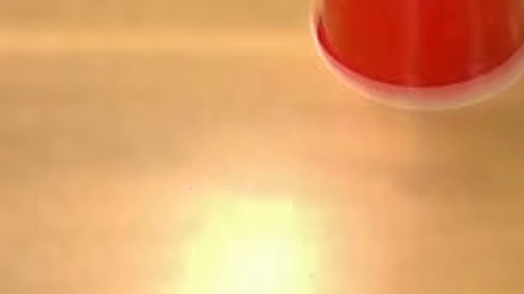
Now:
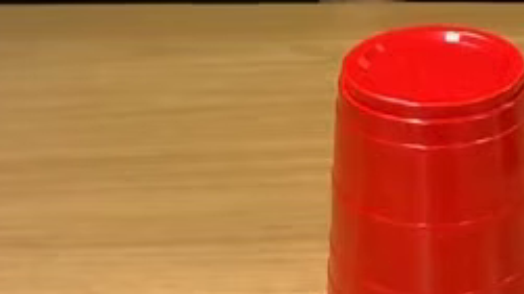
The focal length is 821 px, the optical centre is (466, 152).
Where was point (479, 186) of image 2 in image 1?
out of view
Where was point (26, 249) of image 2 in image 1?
out of view
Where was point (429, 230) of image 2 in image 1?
out of view
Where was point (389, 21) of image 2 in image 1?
out of view
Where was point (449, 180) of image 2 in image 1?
out of view
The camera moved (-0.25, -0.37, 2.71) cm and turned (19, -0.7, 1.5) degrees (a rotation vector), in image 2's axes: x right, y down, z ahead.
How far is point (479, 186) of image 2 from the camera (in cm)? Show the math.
Match in image 1: out of view, so can't triangulate
Depth ≈ 25.9 cm
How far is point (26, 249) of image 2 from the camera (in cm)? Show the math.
Match in image 1: out of view, so can't triangulate
Depth ≈ 36.3 cm
